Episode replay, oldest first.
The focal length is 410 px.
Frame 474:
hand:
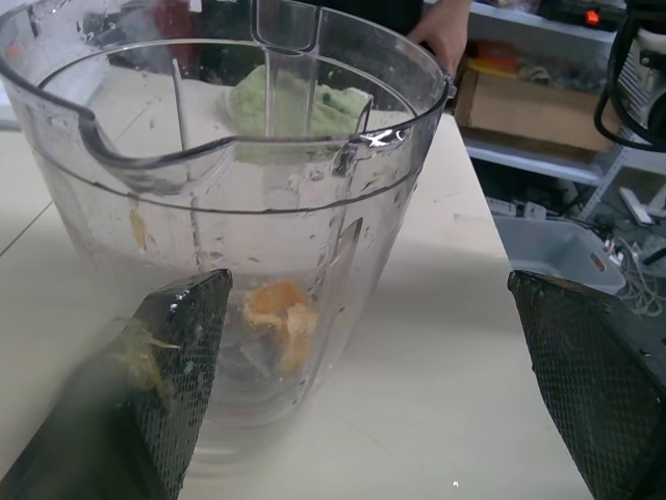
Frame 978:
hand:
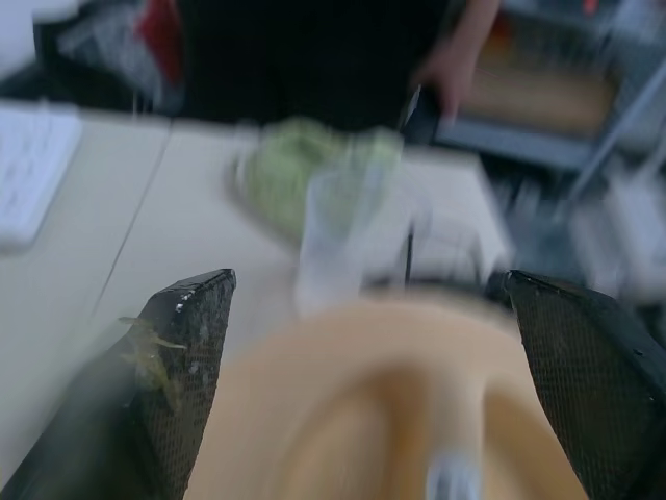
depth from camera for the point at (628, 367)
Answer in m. 0.061
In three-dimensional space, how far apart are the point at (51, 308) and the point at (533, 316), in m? 0.340
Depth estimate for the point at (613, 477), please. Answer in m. 0.064
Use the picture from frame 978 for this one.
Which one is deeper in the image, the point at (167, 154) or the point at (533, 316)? point at (167, 154)
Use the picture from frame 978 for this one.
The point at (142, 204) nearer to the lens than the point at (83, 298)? No.
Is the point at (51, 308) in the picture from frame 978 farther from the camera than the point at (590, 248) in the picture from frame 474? No.
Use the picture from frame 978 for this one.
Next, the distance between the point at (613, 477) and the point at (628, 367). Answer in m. 0.018
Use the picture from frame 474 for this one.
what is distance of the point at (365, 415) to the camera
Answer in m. 0.219
